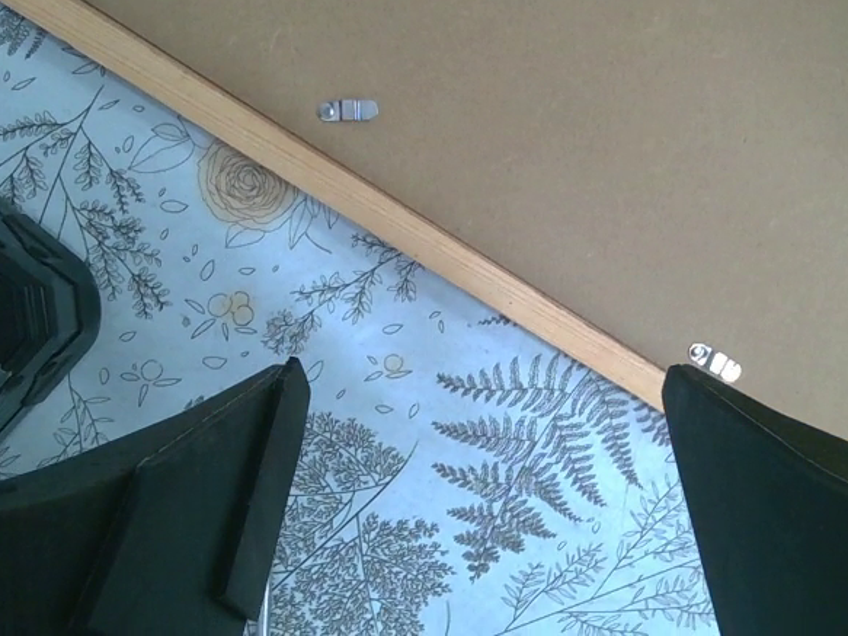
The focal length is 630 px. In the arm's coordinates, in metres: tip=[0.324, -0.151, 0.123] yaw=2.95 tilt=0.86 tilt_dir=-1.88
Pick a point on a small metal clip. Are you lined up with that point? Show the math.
Small metal clip: at (339, 111)
Going straight down, the gripper lands at: (455, 334)
Error right in the picture ≈ -0.045 m
Error up in the picture ≈ 0.087 m
Picture right, in the arm's axes = (cos(yaw), sin(yaw)) = (cos(2.95), sin(2.95)) = (-0.982, 0.190)
Picture up, in the arm's axes = (-sin(yaw), cos(yaw)) = (-0.190, -0.982)
Move = error right · picture right + error up · picture up = -0.045 · (-0.982, 0.190) + 0.087 · (-0.190, -0.982) = (0.028, -0.094) m
New position = tip + move = (0.324, -0.151) + (0.028, -0.094) = (0.352, -0.245) m
Distance to move = √(0.028² + (-0.094)²) = 0.098 m
Lined up (within 0.02 m)? 0.098 ≥ 0.02, so no
